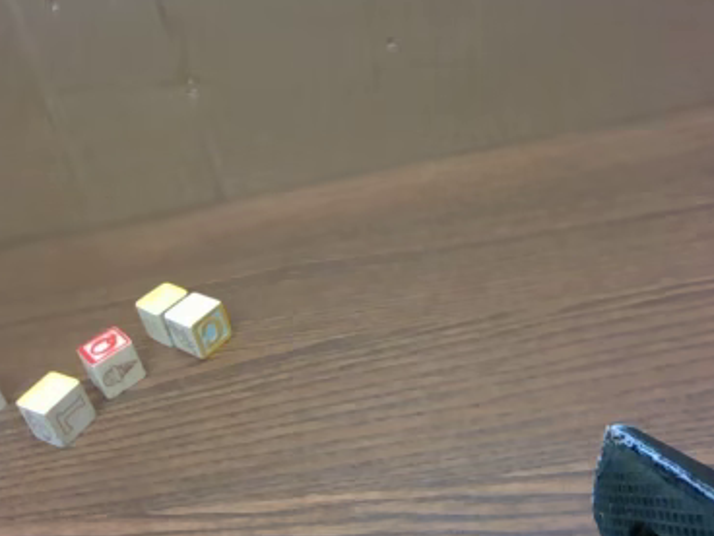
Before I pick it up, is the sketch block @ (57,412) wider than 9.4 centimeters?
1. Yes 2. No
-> 2
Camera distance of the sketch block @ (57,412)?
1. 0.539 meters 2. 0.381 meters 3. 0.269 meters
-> 2
